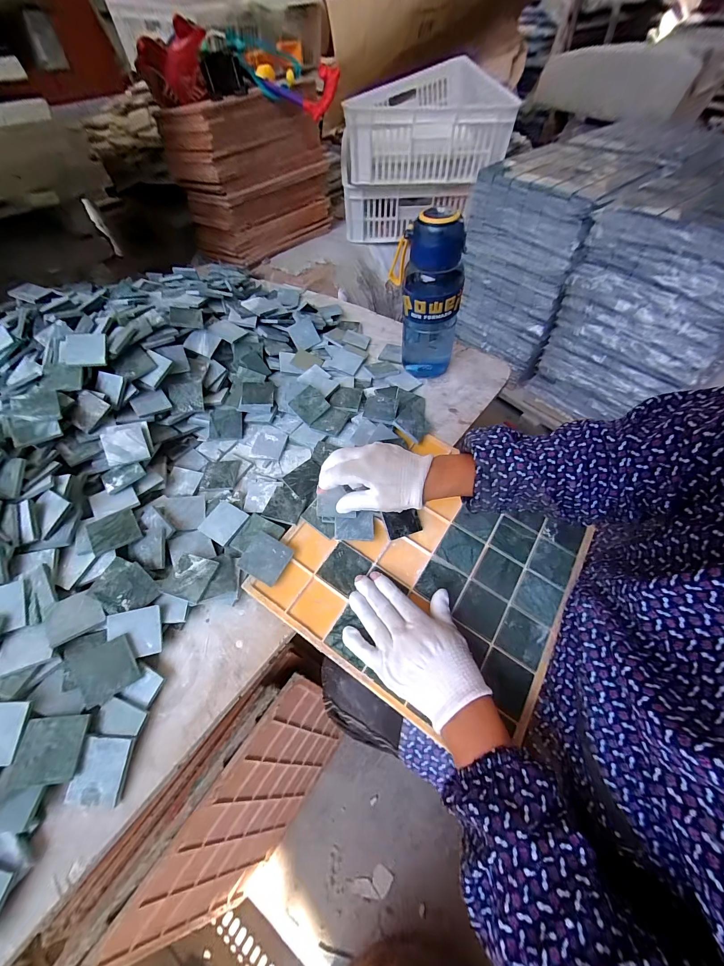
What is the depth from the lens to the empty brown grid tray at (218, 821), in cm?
50.3
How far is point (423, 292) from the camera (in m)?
0.475
